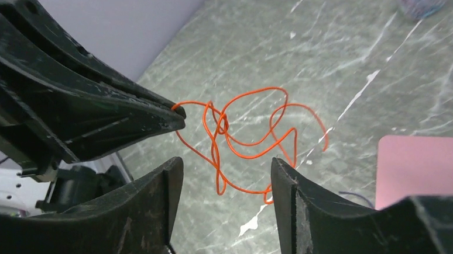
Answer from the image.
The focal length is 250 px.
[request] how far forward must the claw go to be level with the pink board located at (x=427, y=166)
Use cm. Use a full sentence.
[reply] In the pointing direction, the distance still to close between the jaws and the pink board located at (x=427, y=166) is 8.4 centimeters.
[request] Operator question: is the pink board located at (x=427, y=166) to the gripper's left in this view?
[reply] no
